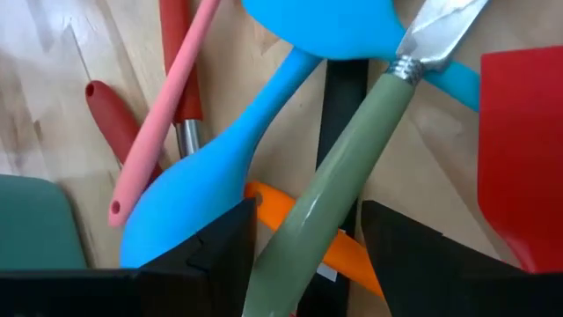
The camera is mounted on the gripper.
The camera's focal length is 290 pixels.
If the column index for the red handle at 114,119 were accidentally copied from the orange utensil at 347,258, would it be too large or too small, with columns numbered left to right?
too large

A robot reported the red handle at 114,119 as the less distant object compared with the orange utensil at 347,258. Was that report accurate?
no

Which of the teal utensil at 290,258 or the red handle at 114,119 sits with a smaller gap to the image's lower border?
the teal utensil

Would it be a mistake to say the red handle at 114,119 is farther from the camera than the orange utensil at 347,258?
no

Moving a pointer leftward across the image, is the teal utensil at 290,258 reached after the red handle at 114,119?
no

